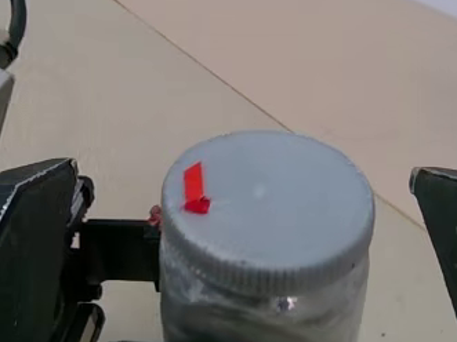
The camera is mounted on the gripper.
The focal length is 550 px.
Report the vector from the camera to the round grey lid as three numbers in centimetres, with axes x right, y down, z forward.
(1.7, 2.2, 11.5)
Assuming the axes x right, y down, z forward, what is the location of the jar in centimetres relative to the camera?
(1.3, 2.7, 10.9)
